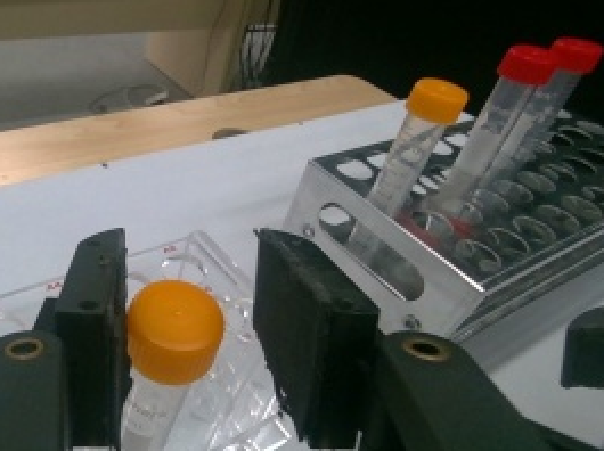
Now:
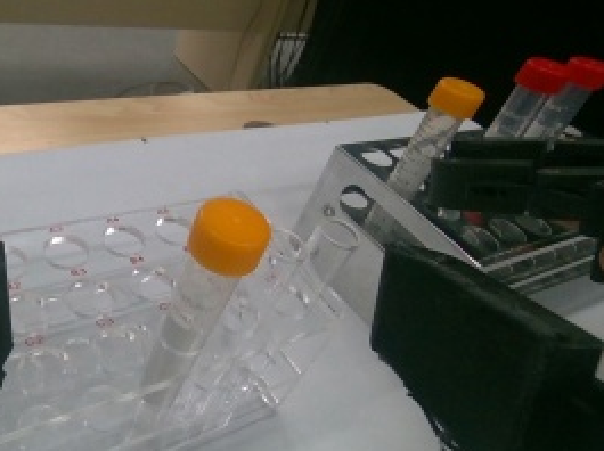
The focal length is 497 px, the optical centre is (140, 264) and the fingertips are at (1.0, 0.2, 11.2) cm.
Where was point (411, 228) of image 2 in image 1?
[397, 247]
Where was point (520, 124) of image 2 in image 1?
[508, 118]
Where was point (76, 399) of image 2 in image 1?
out of view
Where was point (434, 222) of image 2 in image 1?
[422, 239]
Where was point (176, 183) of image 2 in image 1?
[142, 212]
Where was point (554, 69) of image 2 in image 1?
[539, 56]
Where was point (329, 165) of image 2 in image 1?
[303, 181]
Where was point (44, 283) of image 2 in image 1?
out of view
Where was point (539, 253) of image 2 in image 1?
[545, 263]
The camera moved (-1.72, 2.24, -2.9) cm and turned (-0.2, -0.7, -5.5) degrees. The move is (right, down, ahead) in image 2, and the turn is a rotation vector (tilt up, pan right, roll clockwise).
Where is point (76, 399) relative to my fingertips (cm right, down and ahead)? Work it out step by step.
Match in image 1: out of view, so can't triangulate
Estimated depth ~ 14.6 cm
Right of the camera = (x - centre x) * depth / focal length = (76 - 140) * 14.6 / 497 = -1.9 cm
Down from the camera = (y - centre y) * depth / focal length = (399 - 264) * 14.6 / 497 = 4.0 cm
From the fingertips = (right, down, depth) - fingertips = (-1.9, 4.0, 14.6) - (1.0, 0.2, 11.2) = (-2.9, 3.8, 3.4) cm
If I closed now, would that point be between the fingertips? no
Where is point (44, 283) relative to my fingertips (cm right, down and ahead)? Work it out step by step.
Match in image 1: out of view, so can't triangulate
Estimated depth ~ 17.4 cm
Right of the camera = (x - centre x) * depth / focal length = (44 - 140) * 17.4 / 497 = -3.4 cm
Down from the camera = (y - centre y) * depth / focal length = (283 - 264) * 17.4 / 497 = 0.7 cm
From the fingertips = (right, down, depth) - fingertips = (-3.4, 0.7, 17.4) - (1.0, 0.2, 11.2) = (-4.4, 0.5, 6.2) cm
If I closed now, would that point be between the fingertips? no
